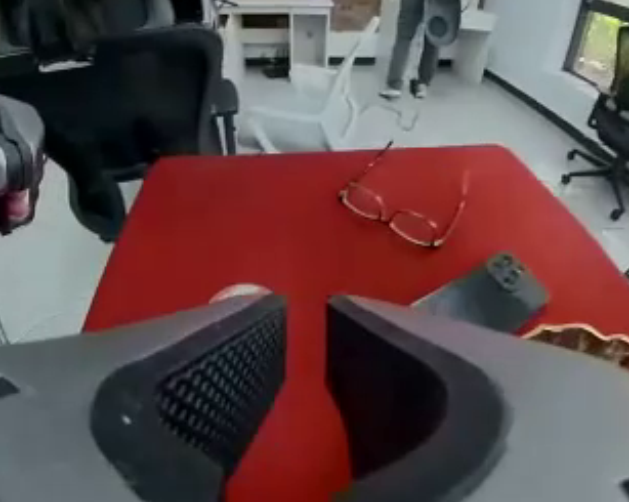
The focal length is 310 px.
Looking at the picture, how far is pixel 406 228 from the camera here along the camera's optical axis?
1.231 feet

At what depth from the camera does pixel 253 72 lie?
9.068ft

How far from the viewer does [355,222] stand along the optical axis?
380 millimetres

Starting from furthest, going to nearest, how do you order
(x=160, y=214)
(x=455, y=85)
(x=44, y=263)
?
(x=455, y=85) → (x=44, y=263) → (x=160, y=214)

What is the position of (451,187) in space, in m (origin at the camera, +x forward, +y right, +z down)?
(0.426, 0.200, -0.083)

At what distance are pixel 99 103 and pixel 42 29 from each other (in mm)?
235

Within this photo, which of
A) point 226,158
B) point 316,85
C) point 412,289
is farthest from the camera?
point 316,85

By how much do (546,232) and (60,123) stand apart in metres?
0.911

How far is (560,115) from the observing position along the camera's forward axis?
215.3 centimetres

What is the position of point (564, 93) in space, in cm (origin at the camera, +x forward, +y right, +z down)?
(204.0, 223.2, -118.9)

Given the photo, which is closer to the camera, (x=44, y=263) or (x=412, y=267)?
(x=412, y=267)

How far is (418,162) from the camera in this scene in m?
0.460

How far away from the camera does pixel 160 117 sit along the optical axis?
0.607 meters

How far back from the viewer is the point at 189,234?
35.6 cm

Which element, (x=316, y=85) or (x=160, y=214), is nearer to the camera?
(x=160, y=214)

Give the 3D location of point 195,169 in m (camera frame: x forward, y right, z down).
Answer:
(0.431, -0.178, -0.114)

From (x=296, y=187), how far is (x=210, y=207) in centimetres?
11.8

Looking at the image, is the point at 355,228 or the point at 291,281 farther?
the point at 355,228

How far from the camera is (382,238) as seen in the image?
1.197 feet

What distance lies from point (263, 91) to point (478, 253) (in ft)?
8.704

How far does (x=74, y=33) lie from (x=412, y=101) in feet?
8.565

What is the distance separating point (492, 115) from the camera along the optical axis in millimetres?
2276

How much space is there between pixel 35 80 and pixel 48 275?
1133 mm
